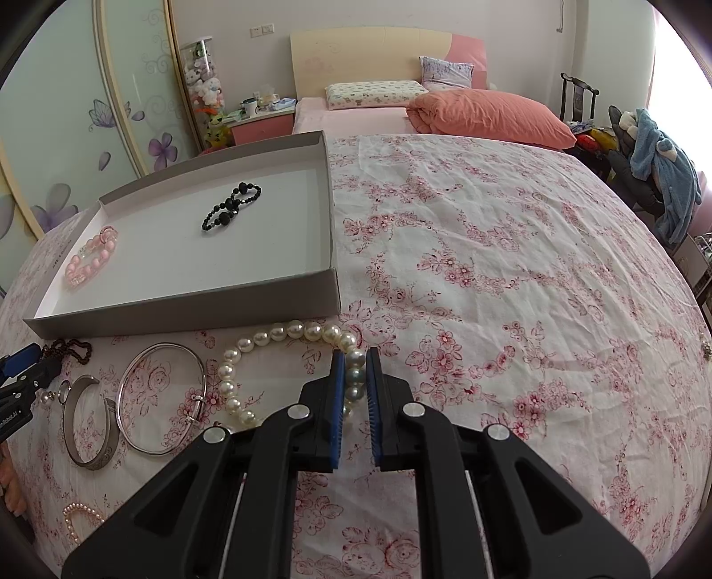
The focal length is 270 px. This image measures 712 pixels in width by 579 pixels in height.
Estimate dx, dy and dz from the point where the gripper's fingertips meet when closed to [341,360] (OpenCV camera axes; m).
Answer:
(-0.007, -0.007, -0.019)

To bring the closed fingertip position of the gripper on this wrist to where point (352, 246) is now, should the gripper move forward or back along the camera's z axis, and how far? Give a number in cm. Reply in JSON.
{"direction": "forward", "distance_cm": 5.2}

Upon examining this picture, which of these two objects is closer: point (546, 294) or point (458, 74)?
point (546, 294)

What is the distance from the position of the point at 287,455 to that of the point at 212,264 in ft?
0.516

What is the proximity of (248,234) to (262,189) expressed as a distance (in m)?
0.067

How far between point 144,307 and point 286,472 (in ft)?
0.395

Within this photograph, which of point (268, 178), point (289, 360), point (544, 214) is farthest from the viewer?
point (268, 178)

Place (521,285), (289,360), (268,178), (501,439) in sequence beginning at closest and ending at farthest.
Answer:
(501,439) → (289,360) → (521,285) → (268,178)

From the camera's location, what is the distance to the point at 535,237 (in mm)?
184

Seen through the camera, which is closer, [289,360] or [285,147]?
[289,360]

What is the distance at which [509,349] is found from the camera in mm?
127

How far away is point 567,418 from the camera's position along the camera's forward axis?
0.320 feet

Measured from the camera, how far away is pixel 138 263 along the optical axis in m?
0.187

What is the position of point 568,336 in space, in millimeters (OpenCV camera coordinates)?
(129, 28, 127)

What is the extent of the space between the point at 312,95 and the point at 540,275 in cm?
208.8

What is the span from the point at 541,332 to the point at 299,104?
6.397ft

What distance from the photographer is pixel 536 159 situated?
11.53 inches

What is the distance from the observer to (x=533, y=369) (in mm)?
118

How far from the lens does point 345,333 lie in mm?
136

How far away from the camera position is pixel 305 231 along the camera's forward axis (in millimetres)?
192

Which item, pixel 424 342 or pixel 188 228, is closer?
pixel 424 342

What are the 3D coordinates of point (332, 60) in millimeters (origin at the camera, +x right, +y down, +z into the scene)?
(-165, -1622, 1445)

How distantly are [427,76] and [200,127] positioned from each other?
174.7cm

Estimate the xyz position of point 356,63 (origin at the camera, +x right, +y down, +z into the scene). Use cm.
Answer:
(0.9, -161.4, 147.9)

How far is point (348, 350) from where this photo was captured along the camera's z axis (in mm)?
132

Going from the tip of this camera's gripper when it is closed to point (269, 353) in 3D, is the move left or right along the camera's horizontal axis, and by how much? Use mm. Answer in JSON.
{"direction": "left", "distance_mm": 46}

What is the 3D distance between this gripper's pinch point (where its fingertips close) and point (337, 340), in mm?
16
